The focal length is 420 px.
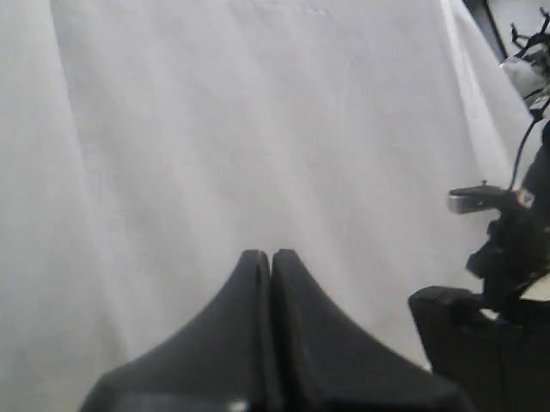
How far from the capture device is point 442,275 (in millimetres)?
975

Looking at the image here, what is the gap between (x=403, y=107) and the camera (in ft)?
3.290

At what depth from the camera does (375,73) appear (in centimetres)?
98.2

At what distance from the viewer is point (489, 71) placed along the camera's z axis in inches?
41.75

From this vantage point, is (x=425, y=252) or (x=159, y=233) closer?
(x=159, y=233)

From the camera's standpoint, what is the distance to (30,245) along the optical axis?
61.6 centimetres

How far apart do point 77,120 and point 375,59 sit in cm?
65.6

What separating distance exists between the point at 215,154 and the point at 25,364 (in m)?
0.432

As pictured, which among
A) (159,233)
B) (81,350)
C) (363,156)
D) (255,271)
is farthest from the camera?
(363,156)

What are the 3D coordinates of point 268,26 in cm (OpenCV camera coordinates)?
(-1.0, -33.3, 87.8)

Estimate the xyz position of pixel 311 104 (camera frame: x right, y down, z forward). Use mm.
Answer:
(81, -176, 897)

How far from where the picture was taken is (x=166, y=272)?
0.712 metres

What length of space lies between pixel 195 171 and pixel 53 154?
0.741 feet

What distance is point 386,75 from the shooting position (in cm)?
99.6

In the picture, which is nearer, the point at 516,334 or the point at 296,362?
the point at 296,362

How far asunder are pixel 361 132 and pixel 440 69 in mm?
311

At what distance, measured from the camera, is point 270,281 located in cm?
9.9

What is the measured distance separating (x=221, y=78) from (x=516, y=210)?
55.2cm

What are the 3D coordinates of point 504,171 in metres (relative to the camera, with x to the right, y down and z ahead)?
(0.571, -0.040, 1.056)

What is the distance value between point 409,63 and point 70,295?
87.7cm

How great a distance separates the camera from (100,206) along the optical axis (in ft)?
2.243

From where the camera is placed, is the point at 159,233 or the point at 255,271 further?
the point at 159,233

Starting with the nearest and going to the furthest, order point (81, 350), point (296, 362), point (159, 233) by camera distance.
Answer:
1. point (296, 362)
2. point (81, 350)
3. point (159, 233)
